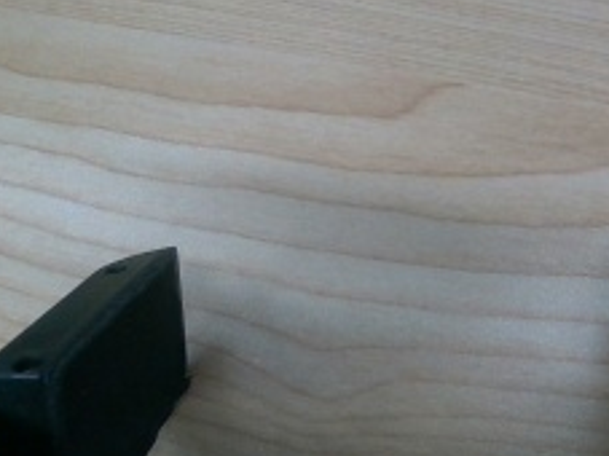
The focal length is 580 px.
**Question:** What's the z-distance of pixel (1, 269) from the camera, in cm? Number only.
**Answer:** 11.6

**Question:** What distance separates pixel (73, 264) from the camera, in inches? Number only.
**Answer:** 4.5

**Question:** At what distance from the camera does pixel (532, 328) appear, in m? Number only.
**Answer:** 0.099

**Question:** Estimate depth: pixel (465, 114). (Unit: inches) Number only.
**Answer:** 4.9

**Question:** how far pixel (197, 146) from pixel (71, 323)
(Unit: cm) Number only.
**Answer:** 6.4

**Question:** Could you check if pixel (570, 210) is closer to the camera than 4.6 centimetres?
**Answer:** No.

